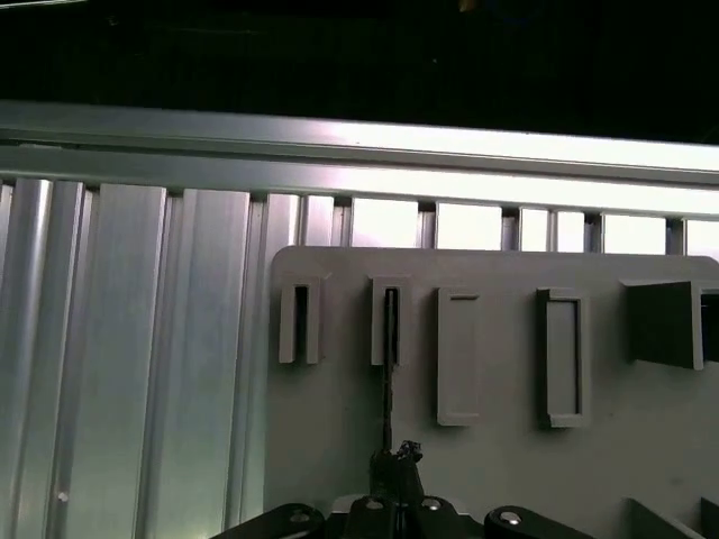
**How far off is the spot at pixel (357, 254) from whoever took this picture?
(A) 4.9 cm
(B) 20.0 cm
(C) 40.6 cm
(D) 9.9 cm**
(B) 20.0 cm

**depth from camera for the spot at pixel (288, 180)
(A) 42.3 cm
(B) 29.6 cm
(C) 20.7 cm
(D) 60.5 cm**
(C) 20.7 cm

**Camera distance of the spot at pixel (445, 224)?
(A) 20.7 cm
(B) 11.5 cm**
(A) 20.7 cm

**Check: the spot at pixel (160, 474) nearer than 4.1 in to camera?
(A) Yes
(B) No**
(B) No

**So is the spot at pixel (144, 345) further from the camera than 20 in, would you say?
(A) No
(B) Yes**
(A) No

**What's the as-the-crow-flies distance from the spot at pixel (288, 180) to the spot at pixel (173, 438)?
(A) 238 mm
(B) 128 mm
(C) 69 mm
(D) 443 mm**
(B) 128 mm

